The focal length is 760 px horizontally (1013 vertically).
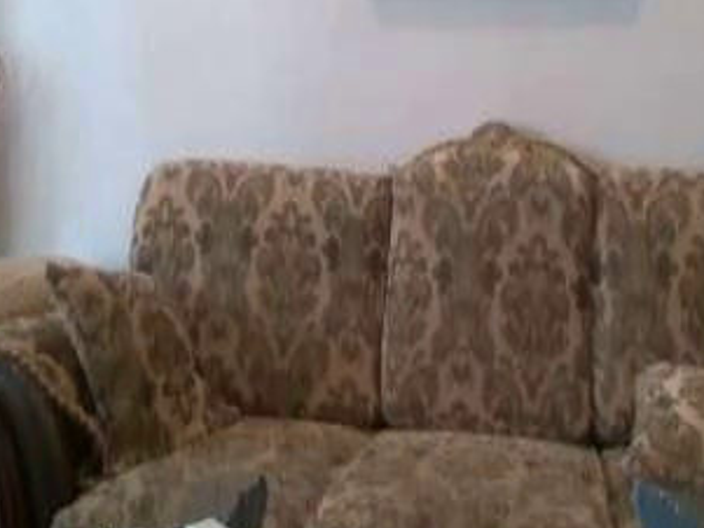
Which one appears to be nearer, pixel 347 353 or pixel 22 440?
pixel 22 440

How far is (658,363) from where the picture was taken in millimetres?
1750

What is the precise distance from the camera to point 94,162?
252.3 centimetres

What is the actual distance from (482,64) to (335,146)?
477mm

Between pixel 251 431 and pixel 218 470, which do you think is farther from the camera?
pixel 251 431

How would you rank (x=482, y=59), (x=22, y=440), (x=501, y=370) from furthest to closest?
(x=482, y=59), (x=501, y=370), (x=22, y=440)

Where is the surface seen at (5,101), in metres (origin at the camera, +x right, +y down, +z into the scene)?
(-1.145, -0.405, 2.596)

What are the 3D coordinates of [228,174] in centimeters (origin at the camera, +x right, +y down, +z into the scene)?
(-33.7, -18.6, 211.4)

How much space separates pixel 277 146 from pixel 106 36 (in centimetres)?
63.5

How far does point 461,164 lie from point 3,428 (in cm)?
115.5

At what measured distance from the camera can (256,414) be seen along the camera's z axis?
78.08 inches

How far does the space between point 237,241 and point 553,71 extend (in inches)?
37.59

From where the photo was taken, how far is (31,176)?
2.587 metres

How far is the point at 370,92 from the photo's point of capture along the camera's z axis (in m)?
2.274

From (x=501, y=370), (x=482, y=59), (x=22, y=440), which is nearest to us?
(x=22, y=440)

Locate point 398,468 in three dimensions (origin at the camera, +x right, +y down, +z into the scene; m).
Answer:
(0.099, 0.321, 1.597)

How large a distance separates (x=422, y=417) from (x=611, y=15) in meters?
1.000

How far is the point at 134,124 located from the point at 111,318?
0.893m

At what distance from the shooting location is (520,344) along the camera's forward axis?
1.855m

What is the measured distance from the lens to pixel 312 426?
74.28 inches

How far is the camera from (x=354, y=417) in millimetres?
1938

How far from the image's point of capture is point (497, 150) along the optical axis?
1982 mm

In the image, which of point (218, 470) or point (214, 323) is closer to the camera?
point (218, 470)
